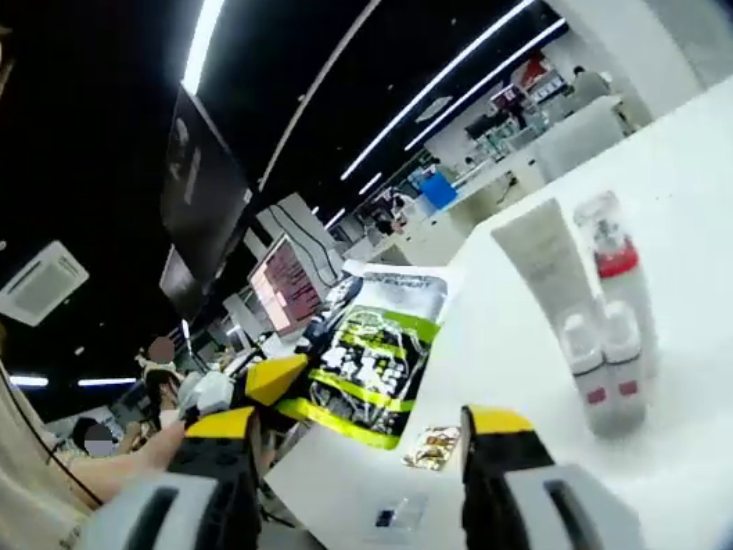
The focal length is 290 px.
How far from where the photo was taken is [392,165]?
5.01 meters

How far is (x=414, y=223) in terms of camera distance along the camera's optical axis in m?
2.99

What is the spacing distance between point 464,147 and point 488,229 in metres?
4.64

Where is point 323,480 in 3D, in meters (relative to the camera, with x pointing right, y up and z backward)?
(-0.063, -0.310, -0.356)

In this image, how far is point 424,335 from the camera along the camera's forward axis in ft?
0.57

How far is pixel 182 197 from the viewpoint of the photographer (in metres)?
0.66

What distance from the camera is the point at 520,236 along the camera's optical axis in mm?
193

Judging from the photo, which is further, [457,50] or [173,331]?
[173,331]

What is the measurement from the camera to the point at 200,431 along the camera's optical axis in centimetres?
7.8

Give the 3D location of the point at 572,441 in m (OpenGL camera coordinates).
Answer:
(0.180, -0.142, -0.173)

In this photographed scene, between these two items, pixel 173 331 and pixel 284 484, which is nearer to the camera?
pixel 284 484

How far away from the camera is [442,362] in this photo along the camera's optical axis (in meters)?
0.46

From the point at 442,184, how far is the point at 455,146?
104.22 inches

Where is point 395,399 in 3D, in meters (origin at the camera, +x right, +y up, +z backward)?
(0.017, -0.072, -0.157)

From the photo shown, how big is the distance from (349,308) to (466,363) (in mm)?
291

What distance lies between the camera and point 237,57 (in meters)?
1.70

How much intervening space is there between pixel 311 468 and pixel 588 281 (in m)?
0.47

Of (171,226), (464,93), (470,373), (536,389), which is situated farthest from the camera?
(464,93)

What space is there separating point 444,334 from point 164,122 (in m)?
2.37

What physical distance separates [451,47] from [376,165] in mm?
2522

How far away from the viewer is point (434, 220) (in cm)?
273.6

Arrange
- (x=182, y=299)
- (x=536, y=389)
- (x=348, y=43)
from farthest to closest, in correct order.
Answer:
(x=348, y=43)
(x=182, y=299)
(x=536, y=389)

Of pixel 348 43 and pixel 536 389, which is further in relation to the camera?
pixel 348 43
